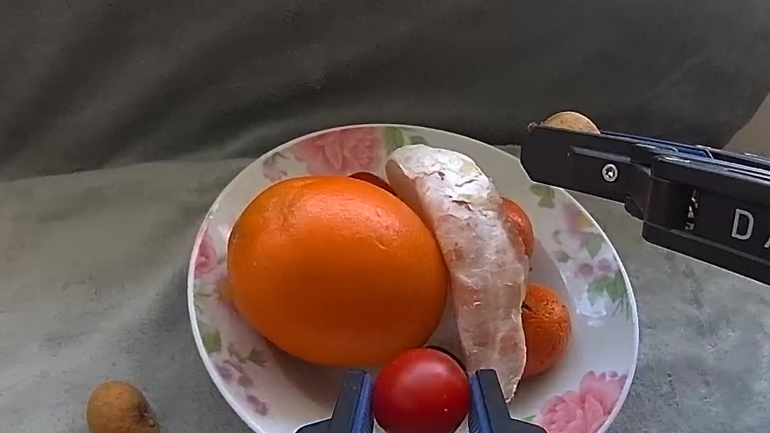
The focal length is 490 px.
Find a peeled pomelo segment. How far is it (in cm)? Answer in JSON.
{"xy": [471, 248], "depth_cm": 15.8}
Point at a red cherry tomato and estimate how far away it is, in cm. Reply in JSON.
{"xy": [419, 396], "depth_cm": 10.9}
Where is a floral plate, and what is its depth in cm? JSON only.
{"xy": [598, 366], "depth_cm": 17.9}
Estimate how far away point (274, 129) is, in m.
0.27
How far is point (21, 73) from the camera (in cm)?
18.5
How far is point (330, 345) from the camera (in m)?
0.15
